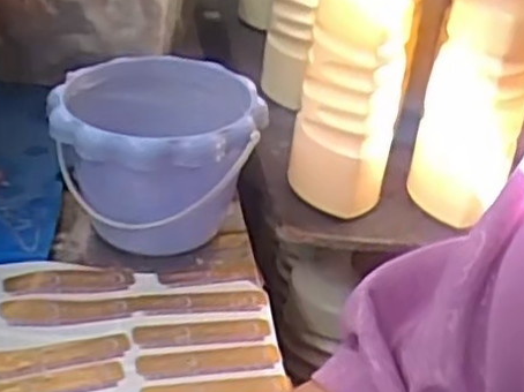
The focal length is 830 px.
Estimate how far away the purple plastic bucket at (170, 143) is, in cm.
66.1
